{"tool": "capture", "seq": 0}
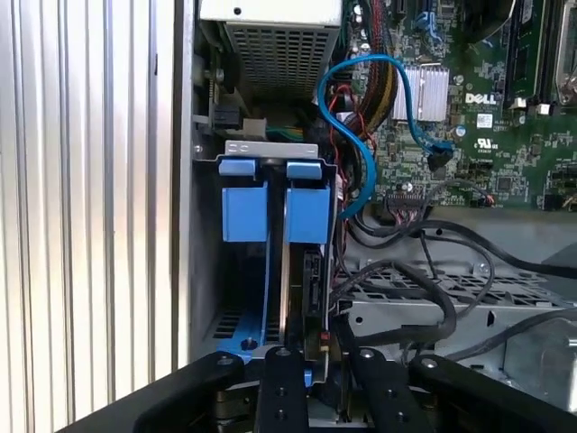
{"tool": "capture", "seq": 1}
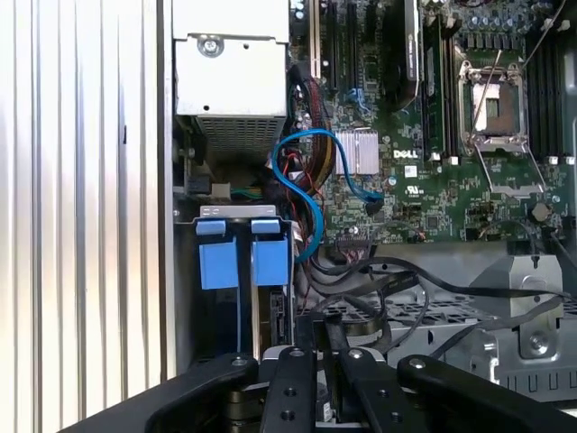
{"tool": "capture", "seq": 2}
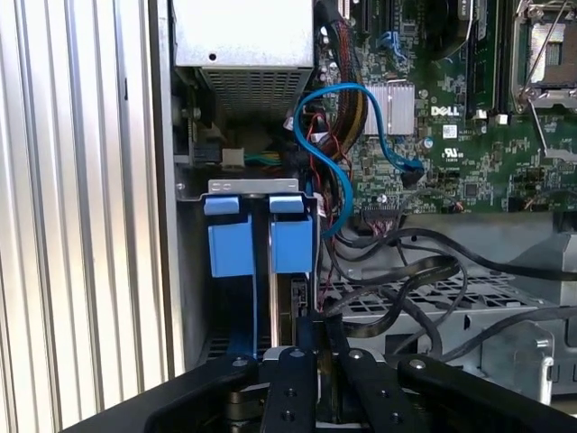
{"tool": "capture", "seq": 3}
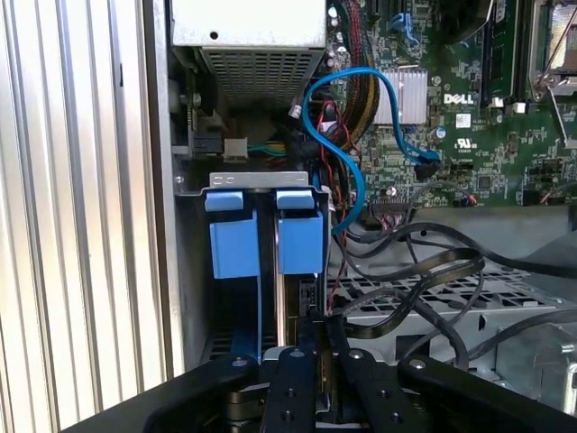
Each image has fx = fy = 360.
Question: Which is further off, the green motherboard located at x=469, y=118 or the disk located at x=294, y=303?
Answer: the green motherboard

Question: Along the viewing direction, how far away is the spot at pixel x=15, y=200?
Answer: ~0.289 meters

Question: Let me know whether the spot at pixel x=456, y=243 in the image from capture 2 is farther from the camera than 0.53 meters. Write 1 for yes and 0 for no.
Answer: 0

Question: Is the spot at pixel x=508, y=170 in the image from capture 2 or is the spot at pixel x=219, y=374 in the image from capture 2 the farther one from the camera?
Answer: the spot at pixel x=508, y=170 in the image from capture 2

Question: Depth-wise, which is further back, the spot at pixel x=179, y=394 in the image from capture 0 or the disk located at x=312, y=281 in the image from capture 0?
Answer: the disk located at x=312, y=281 in the image from capture 0

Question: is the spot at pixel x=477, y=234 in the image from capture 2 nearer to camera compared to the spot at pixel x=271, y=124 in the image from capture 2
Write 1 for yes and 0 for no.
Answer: 0

